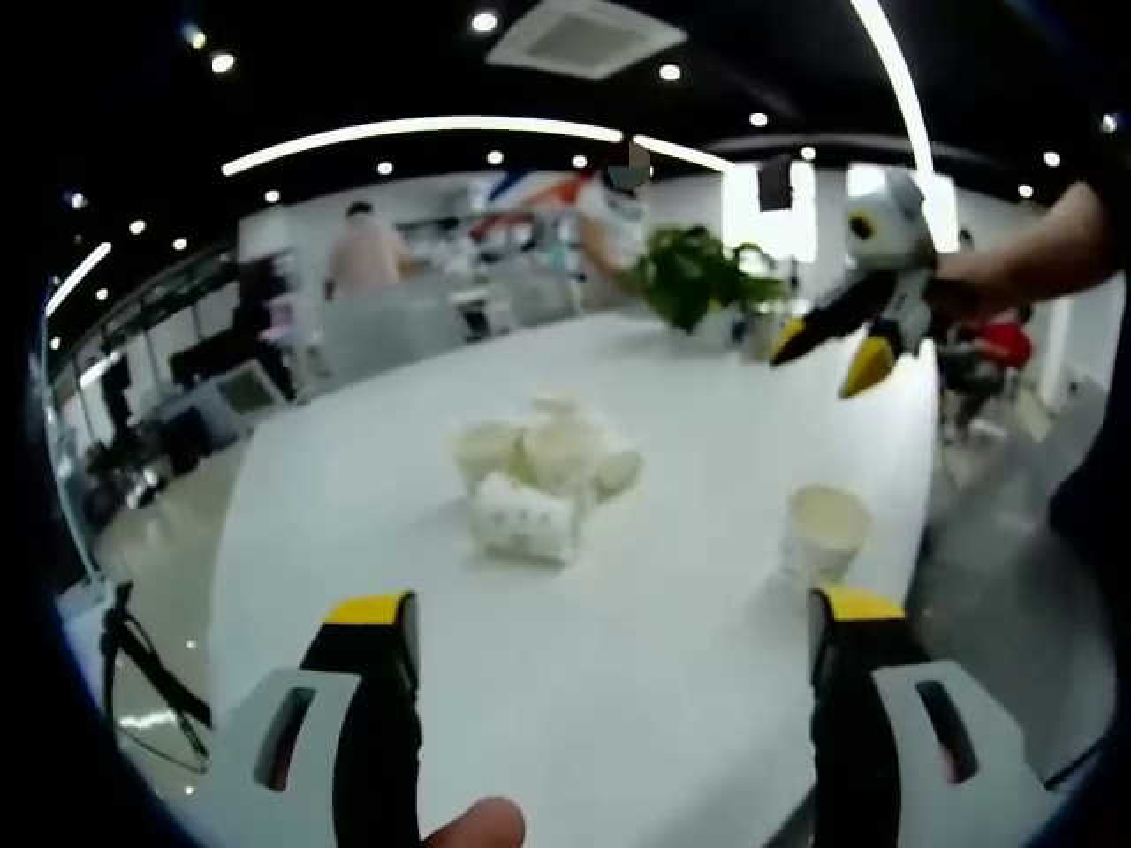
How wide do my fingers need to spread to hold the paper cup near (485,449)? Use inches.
3 inches.

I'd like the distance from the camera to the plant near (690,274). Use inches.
29 inches.

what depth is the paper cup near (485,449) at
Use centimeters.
36 centimeters.

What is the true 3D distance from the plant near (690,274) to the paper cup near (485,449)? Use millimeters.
600 millimeters.

